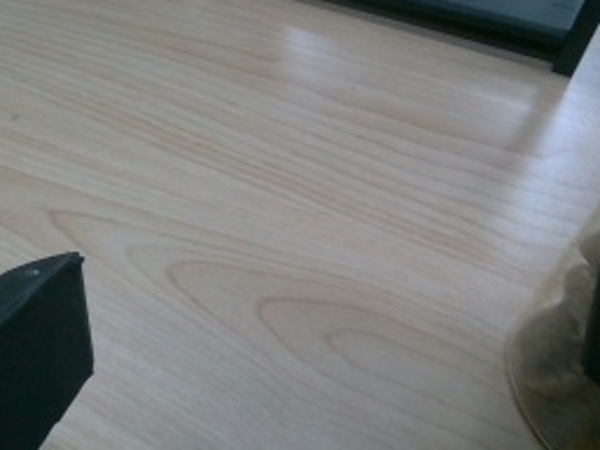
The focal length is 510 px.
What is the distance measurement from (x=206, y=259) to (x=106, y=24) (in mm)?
166

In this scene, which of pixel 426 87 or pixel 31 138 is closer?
pixel 31 138

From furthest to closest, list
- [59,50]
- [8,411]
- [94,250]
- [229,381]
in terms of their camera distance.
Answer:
[59,50] → [94,250] → [229,381] → [8,411]

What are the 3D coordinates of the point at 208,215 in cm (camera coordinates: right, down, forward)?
(-3.0, -0.3, 16.9)

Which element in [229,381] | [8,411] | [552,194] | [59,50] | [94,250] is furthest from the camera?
[59,50]

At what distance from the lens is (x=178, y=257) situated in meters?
0.156

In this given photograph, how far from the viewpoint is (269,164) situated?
0.189 meters

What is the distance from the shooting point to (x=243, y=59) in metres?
0.242

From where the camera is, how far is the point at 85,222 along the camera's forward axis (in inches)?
6.39

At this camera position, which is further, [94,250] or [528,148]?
[528,148]

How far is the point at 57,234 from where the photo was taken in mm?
158

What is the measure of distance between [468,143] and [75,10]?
0.686ft

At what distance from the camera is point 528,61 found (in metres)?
0.261

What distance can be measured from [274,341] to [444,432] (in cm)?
4.9

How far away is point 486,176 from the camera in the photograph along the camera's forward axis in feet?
0.638

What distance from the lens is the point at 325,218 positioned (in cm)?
17.2

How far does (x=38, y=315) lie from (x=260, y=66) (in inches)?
7.43

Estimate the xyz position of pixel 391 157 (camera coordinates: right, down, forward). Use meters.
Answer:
(0.035, -0.026, 0.197)

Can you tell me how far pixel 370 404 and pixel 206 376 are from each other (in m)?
0.042

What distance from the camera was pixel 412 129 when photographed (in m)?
0.212

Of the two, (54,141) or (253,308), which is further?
(54,141)

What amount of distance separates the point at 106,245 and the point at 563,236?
0.498 feet

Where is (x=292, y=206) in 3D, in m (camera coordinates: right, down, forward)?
(-0.002, -0.006, 0.175)
